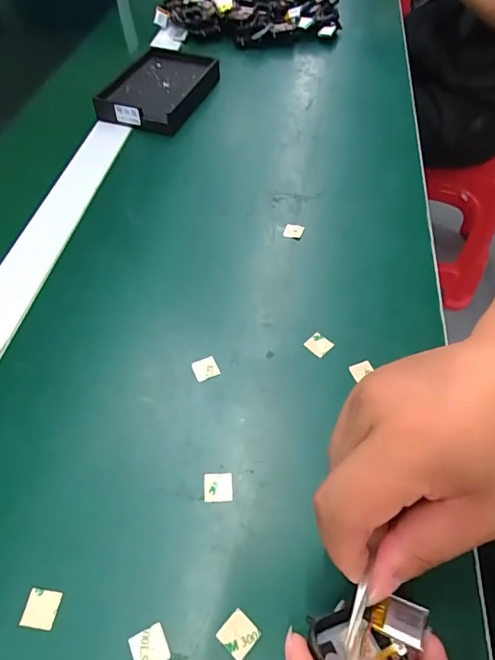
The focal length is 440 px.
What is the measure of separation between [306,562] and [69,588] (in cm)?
11.8

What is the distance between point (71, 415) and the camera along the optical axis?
0.895 feet

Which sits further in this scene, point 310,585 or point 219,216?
point 219,216

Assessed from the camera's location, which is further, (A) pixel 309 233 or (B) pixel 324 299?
(A) pixel 309 233

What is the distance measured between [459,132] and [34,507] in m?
0.994

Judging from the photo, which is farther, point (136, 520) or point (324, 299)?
point (324, 299)

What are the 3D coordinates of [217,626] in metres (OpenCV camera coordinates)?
(-0.014, 0.140, 0.209)

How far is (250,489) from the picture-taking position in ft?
0.806

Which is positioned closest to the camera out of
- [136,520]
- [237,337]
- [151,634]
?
[151,634]

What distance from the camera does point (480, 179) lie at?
1011 millimetres

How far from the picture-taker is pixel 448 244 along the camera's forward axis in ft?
4.569

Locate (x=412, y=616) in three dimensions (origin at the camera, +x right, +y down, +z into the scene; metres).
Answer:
(0.070, 0.122, 0.188)

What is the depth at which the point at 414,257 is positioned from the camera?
1.152 feet

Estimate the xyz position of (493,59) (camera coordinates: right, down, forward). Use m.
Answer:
(0.435, -0.478, 0.781)

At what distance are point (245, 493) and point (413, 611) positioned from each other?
3.78 inches

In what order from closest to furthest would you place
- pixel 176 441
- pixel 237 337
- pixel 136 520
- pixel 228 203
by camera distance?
pixel 136 520, pixel 176 441, pixel 237 337, pixel 228 203

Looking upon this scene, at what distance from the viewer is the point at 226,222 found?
38.0 centimetres

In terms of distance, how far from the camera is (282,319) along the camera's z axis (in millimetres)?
315

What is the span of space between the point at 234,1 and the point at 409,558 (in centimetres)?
68.4

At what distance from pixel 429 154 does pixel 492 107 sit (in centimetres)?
14.2

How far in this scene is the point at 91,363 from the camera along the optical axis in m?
0.298

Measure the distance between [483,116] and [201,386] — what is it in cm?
88.5

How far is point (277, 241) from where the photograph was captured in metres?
0.369
